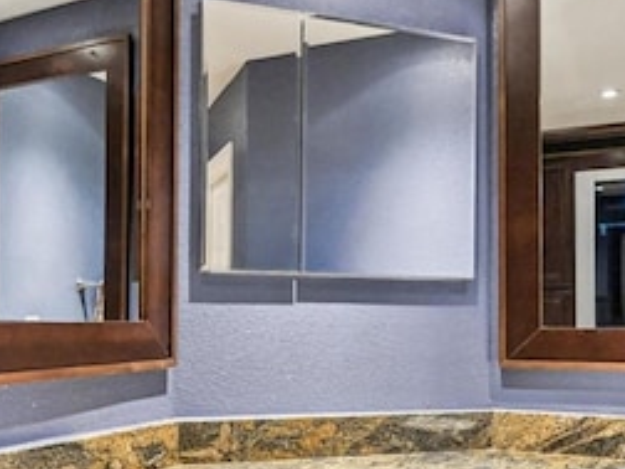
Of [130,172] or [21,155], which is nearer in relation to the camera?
[21,155]

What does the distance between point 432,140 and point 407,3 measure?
384mm

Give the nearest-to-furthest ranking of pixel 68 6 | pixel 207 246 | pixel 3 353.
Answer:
pixel 3 353 < pixel 68 6 < pixel 207 246

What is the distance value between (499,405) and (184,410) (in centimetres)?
88

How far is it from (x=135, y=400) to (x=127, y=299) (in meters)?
0.25

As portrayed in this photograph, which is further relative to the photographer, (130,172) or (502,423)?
(502,423)

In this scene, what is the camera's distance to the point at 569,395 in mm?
2039

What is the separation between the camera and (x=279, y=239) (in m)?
1.91

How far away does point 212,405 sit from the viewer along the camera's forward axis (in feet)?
6.04

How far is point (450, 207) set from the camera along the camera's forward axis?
2.09 meters

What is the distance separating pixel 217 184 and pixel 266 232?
168 millimetres

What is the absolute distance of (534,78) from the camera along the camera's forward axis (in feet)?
7.02

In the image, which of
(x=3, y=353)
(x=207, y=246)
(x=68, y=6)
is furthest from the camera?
(x=207, y=246)

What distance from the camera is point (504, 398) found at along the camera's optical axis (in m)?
2.09

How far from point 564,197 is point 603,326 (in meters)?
0.36

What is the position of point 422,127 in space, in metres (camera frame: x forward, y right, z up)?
(2.10, 0.29, 0.27)

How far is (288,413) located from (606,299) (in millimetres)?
879

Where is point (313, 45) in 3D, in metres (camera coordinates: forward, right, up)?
(2.01, 0.00, 0.47)

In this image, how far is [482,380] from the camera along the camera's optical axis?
2.10 m

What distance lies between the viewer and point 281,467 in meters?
1.76

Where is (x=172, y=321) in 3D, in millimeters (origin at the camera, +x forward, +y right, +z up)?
(1767, -335, -210)

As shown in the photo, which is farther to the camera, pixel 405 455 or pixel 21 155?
pixel 405 455

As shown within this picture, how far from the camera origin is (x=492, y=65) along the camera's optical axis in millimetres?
2211
